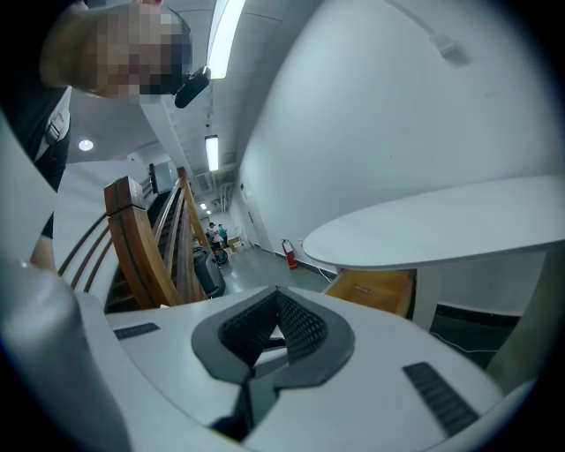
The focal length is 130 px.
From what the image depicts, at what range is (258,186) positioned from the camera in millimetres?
2366

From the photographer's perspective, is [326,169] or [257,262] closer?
[326,169]

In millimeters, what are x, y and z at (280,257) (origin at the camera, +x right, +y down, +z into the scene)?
(-48, 705, 2741)

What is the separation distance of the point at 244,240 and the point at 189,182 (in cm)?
268.9

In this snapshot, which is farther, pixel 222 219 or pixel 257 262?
pixel 222 219

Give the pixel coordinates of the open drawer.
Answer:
(376, 290)

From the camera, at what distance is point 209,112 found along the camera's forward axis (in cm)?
148.1

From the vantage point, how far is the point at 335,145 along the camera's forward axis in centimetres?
81.2

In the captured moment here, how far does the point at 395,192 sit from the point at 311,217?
84.9 cm

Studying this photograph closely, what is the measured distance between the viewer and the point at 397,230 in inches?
10.53

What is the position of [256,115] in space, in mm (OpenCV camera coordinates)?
(-356, -1480, 1509)

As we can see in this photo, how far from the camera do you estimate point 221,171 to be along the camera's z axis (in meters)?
3.22

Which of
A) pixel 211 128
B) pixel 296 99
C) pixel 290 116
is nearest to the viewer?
pixel 296 99

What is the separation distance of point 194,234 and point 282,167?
2.11 metres

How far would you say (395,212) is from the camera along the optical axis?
39.6 centimetres

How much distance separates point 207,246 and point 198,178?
6.300 ft

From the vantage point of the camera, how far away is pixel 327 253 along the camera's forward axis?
315mm

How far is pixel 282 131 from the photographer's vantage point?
1.23 m
